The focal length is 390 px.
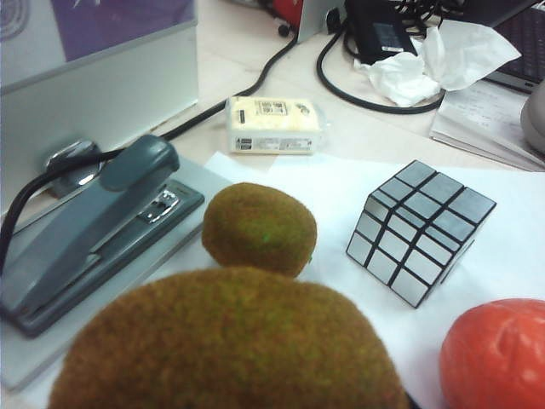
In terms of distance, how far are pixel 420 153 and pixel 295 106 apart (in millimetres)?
128

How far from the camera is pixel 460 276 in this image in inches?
10.41

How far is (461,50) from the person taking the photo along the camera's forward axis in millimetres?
452

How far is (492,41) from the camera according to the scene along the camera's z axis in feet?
1.430

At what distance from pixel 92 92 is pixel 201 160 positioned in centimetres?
9.3

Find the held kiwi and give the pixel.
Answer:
(231, 345)

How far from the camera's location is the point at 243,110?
0.332m

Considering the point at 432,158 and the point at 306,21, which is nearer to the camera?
the point at 432,158

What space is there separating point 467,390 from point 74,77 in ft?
0.928

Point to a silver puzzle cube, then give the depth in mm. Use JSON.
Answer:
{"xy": [419, 231], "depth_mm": 213}

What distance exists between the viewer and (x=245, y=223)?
0.704 feet

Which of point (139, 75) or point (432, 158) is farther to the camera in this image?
point (432, 158)

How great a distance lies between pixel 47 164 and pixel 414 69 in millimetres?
379

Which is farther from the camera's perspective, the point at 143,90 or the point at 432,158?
the point at 432,158

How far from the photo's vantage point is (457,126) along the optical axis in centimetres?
39.7

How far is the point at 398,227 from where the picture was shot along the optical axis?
223mm

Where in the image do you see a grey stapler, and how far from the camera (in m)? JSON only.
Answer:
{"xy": [94, 231], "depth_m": 0.211}

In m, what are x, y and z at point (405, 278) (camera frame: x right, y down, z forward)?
(0.077, 0.044, 0.235)

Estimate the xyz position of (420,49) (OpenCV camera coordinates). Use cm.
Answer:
(18.3, -20.3, 50.6)

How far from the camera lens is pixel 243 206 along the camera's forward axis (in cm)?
22.0

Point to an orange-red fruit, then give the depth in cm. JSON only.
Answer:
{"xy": [498, 353], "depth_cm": 15.9}
